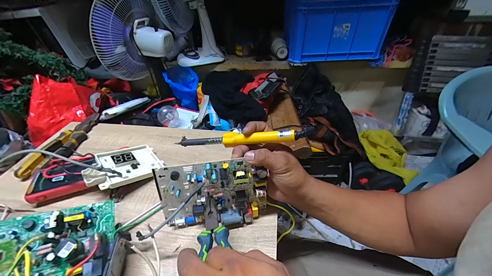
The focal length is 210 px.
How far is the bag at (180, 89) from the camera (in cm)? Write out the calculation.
Edge pixels: (171, 67), (198, 109)
True span across the view ≈ 27.6 cm
Span in the image = sqrt((198 - 171)^2 + (109 - 67)^2) = 50 px
Distance = focal length * true span / span in the image = 210 * 27.6 / 50 = 115.9 cm
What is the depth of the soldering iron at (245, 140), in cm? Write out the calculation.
Edge pixels: (177, 142), (311, 134)
True span across the view ≈ 22.4 cm
Span in the image = sqrt((311 - 177)^2 + (142 - 134)^2) = 134 px
Distance = focal length * true span / span in the image = 210 * 22.4 / 134 = 35.1 cm
